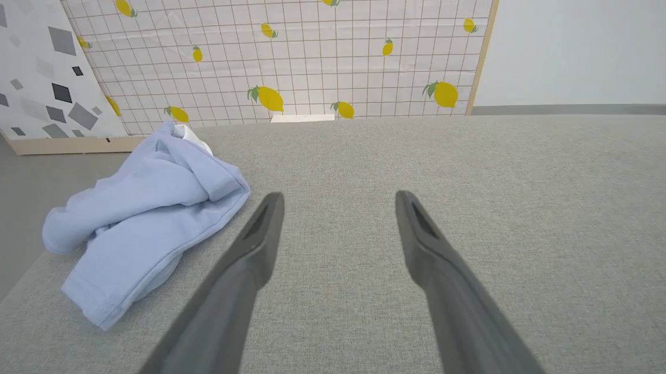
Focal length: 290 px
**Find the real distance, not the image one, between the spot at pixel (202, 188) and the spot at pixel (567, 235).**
345 millimeters

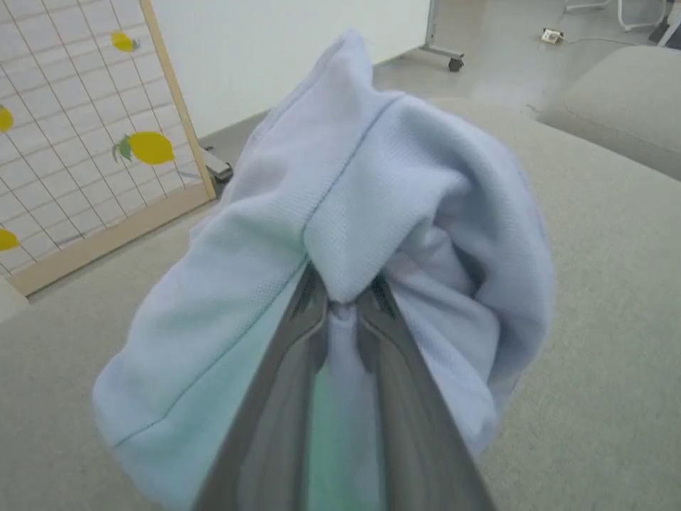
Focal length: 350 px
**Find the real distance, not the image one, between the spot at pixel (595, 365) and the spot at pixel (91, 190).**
851 millimeters

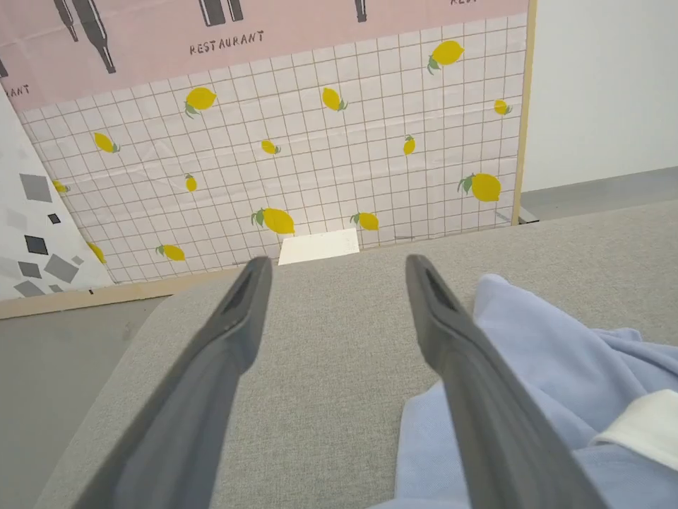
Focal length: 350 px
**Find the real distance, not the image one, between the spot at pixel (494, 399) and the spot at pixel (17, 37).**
1106 millimeters

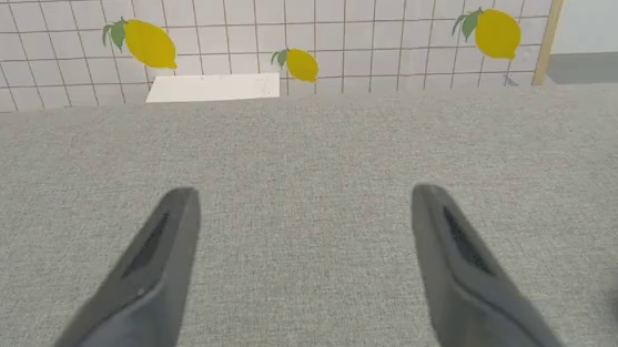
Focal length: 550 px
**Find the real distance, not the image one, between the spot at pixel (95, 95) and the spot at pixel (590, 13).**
979 millimeters

